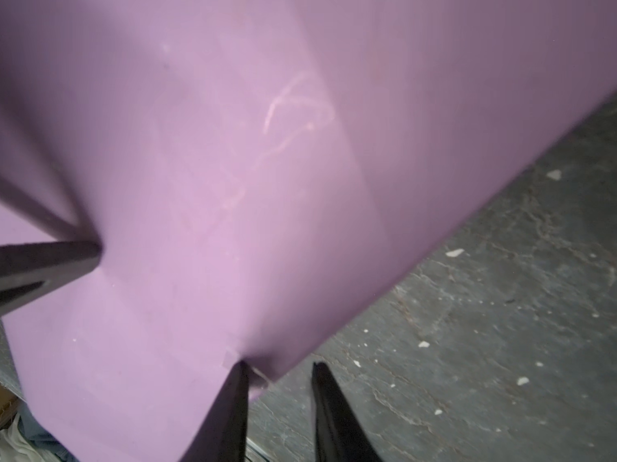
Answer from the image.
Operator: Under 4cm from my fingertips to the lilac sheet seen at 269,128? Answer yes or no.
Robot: no
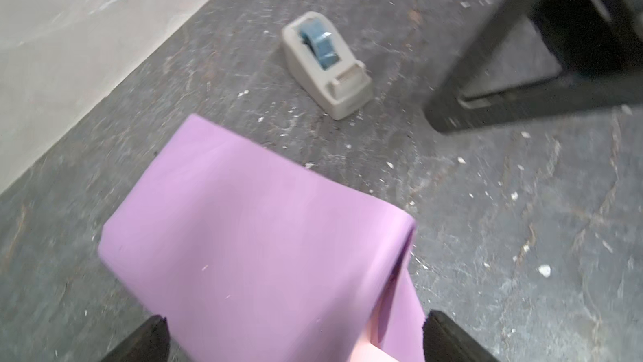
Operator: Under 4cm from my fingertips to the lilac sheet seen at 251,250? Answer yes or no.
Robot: no
